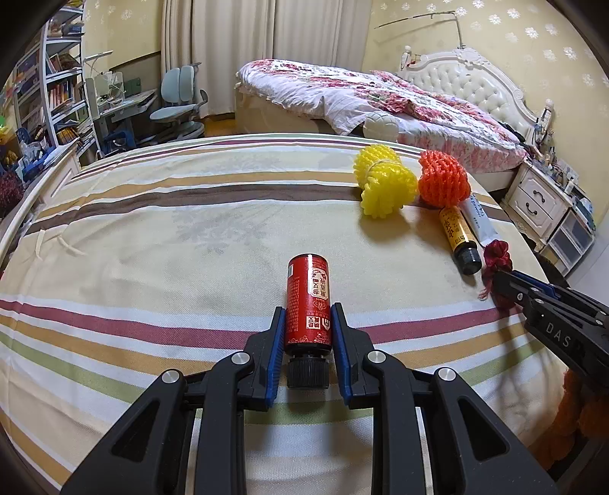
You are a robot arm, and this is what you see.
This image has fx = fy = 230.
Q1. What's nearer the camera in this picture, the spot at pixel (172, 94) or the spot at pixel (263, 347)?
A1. The spot at pixel (263, 347).

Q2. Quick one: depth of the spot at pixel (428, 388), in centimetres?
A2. 6.5 cm.

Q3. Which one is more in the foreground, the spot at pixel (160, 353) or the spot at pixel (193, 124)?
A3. The spot at pixel (160, 353).

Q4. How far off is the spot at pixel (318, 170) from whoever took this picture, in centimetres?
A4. 25.2 cm.

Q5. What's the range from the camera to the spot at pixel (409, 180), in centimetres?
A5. 17.3 cm.

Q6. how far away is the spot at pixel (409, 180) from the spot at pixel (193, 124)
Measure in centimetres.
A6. 246.0 cm.

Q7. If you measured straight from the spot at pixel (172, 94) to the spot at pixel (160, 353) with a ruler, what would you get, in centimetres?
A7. 249.3 cm.

